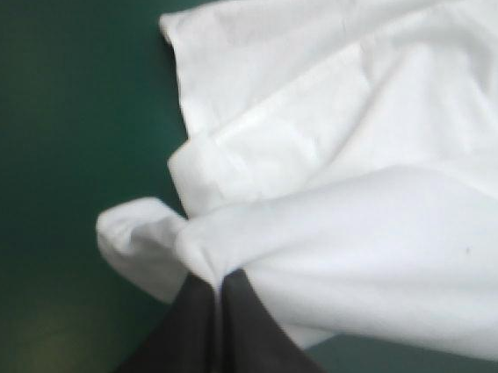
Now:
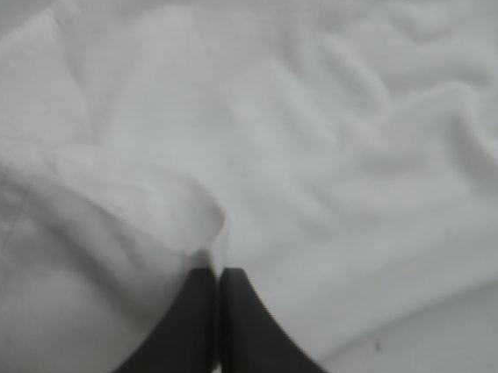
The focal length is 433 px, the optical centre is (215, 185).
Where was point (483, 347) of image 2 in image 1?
out of view
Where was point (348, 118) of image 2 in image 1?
out of view
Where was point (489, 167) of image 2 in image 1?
out of view
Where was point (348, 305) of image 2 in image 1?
out of view
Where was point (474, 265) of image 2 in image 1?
out of view
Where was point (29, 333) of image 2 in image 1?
out of view
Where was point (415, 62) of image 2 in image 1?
out of view
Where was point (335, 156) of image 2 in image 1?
out of view
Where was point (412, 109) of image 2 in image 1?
out of view
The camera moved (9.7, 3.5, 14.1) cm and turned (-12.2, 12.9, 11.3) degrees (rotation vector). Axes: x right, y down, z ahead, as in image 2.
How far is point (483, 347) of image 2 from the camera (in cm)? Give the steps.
Same point in image 1: out of view, so can't triangulate
Estimated depth ≈ 18.0 cm
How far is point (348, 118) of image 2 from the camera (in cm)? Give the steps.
Same point in image 1: out of view, so can't triangulate
Estimated depth ≈ 16.8 cm
